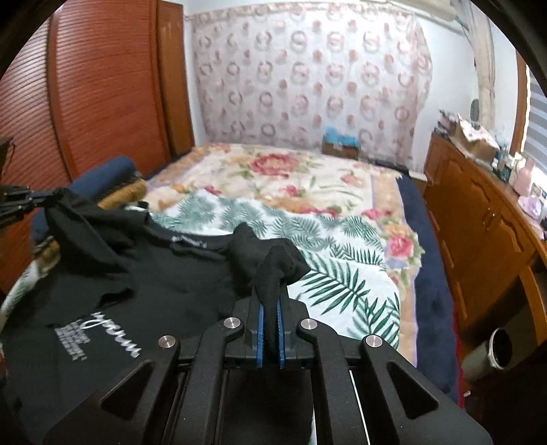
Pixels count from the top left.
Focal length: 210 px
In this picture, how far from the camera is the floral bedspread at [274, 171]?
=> Maybe 109.0 cm.
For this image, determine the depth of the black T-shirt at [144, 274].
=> About 23.1 cm from the camera.
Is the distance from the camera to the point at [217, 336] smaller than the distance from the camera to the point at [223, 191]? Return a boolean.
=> True
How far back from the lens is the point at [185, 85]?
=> 173.0 cm, roughly.
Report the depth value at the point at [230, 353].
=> The depth is 6.3 cm.
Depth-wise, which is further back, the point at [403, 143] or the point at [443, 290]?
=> The point at [403, 143], by depth.
